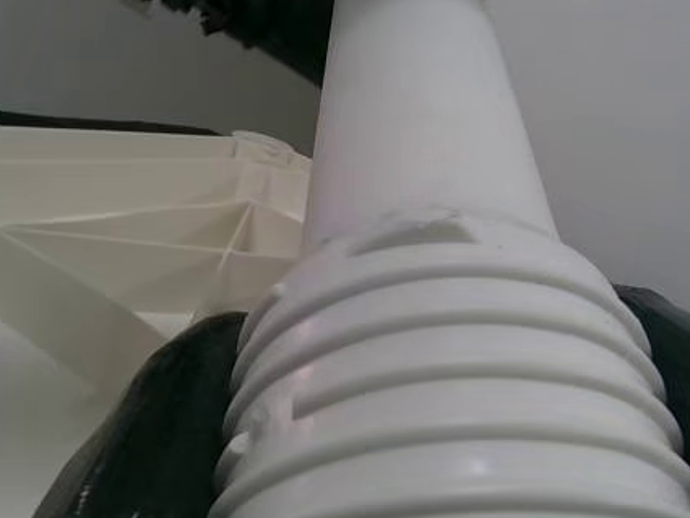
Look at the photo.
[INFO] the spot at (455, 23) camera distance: 0.11 m
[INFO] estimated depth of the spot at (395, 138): 0.09 m
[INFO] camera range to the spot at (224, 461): 0.06 m
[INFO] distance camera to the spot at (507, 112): 0.10 m
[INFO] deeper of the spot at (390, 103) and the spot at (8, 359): The spot at (8, 359)
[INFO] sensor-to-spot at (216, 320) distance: 0.08 m
